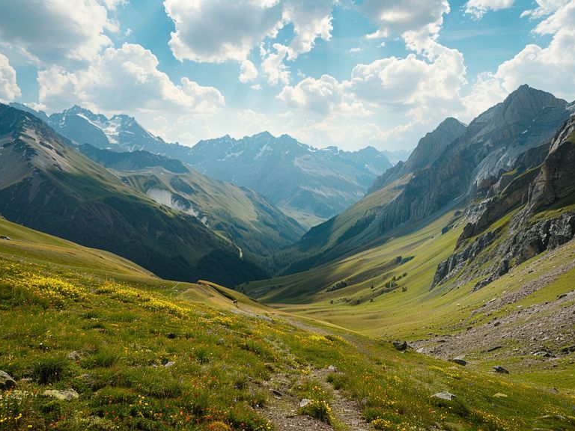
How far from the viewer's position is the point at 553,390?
27.3 metres

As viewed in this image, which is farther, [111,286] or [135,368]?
[111,286]

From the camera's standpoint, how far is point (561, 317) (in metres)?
48.2

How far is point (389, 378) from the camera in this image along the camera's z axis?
1909 centimetres

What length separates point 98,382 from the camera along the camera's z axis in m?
12.0

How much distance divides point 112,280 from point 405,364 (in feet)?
109

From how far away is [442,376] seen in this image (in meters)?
23.5

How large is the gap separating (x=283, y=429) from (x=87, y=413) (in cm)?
628

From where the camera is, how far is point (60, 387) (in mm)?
11310

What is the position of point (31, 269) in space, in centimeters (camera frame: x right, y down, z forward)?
(-2138, 450, 2978)

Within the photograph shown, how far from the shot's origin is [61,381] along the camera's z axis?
460 inches

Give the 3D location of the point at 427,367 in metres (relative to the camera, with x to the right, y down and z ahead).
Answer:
(12.50, 13.41, 28.95)

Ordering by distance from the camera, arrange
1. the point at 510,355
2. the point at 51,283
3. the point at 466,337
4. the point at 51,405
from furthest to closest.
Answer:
1. the point at 466,337
2. the point at 510,355
3. the point at 51,283
4. the point at 51,405

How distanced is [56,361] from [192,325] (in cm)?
1046

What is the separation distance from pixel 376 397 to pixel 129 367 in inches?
424

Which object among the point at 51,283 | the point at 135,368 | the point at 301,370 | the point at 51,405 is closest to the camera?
the point at 51,405

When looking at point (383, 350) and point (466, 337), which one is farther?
point (466, 337)

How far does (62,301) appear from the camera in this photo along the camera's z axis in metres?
21.3

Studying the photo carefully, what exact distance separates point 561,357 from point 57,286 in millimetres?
55250

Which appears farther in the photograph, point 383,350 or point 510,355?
point 510,355

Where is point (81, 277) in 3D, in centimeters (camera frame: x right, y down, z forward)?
(-1890, 571, 3245)

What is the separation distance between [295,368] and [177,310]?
36.2 ft

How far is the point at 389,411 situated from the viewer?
14.4m
